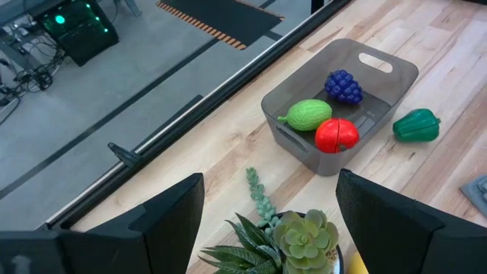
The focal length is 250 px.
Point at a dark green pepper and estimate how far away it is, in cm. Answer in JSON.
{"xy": [416, 129], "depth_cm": 33.5}
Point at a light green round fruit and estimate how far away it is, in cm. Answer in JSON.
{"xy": [310, 111], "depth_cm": 37.1}
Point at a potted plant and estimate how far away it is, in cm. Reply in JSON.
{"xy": [290, 246], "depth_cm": 24.6}
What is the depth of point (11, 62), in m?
2.525
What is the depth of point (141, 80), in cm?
202.8
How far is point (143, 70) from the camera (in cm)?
210.0
